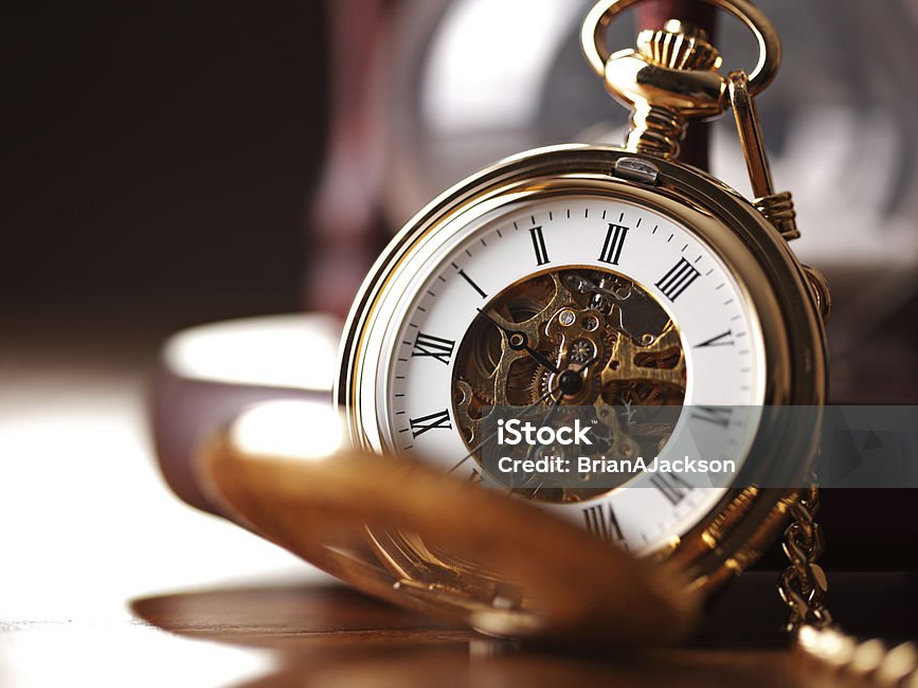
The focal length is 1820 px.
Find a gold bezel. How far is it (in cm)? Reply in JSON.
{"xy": [703, 219], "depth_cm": 17.3}
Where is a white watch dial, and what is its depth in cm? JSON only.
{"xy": [585, 329], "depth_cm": 17.6}
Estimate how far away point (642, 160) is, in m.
0.175
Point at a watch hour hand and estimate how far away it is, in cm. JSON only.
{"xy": [521, 343], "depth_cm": 17.7}
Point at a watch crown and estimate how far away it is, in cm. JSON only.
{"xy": [679, 48], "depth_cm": 18.0}
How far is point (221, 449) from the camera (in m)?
0.163
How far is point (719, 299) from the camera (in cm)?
17.3
